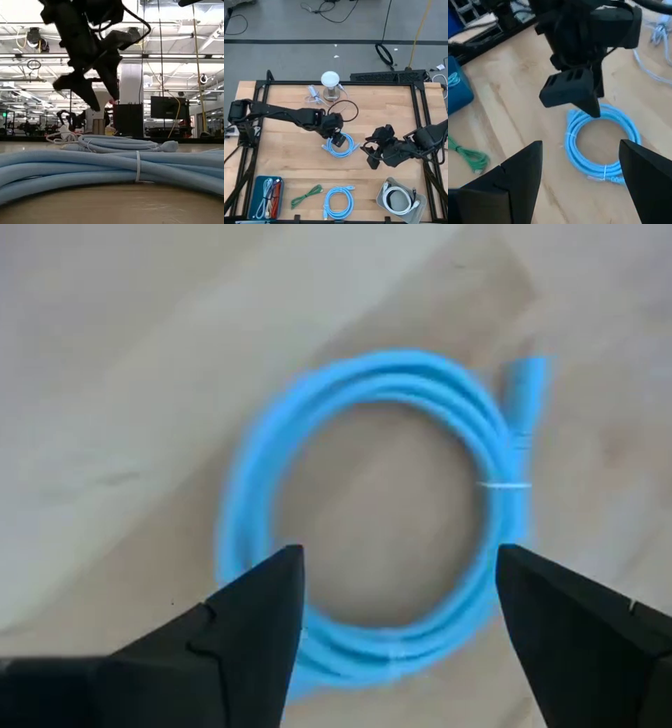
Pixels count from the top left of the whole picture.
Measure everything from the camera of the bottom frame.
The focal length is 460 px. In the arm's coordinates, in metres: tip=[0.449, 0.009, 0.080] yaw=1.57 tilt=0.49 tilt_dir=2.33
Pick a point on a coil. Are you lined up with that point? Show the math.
Coil: at (383, 505)
Going straight down, the gripper lands at: (311, 524)
Offset right in the image: about 0.032 m
Offset up in the image: about 0.007 m
Image right, in the arm's axes = (cos(yaw), sin(yaw)) = (cos(1.57), sin(1.57)) = (0.001, 1.000)
Image up, in the arm's axes = (-sin(yaw), cos(yaw)) = (-1.000, 0.001)
Move = offset right * image right + offset up * image up = 0.032 * (0.001, 1.000) + 0.007 * (-1.000, 0.001) = (-0.007, 0.032) m
New position = tip + move = (0.449, 0.009) + (-0.007, 0.032) = (0.442, 0.041) m
Length of the move = sqrt((-0.007)^2 + 0.032^2) = 0.033 m
Lined up (within 0.02 m)? 0.033 >= 0.02, so no
